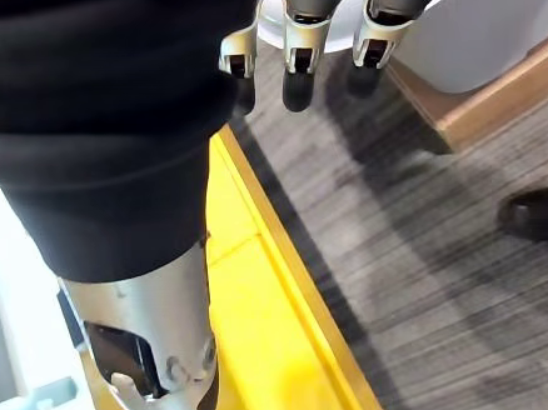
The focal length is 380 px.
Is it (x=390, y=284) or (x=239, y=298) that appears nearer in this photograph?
(x=239, y=298)

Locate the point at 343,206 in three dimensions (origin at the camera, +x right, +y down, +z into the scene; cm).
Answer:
(11.8, 0.3, 65.9)

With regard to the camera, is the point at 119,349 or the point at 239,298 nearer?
the point at 119,349

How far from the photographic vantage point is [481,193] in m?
0.557

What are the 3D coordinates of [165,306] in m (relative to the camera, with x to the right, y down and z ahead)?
(-0.018, 0.017, 0.062)

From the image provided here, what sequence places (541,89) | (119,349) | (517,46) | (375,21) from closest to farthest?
(119,349) → (375,21) → (517,46) → (541,89)

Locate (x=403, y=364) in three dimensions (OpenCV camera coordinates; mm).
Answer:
(200, 247, 613)

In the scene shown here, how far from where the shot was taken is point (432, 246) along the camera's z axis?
0.591m

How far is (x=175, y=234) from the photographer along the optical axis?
2.26 inches

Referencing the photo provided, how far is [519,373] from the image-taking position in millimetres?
540

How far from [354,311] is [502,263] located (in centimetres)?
22.7

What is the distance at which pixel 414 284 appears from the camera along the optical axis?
603 millimetres

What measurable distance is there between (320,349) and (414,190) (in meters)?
0.293

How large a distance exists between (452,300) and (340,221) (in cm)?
19.9

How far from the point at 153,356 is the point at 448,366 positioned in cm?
62.3

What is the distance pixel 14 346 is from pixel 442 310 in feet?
3.117

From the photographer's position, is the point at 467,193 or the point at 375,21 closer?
the point at 375,21

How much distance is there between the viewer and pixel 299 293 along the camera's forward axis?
1.512 feet

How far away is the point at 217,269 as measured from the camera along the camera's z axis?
48.9cm

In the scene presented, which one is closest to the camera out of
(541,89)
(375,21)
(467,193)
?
(375,21)

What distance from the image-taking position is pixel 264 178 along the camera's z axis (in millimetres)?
735

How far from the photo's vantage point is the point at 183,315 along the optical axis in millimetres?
65

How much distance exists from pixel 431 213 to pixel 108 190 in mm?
599
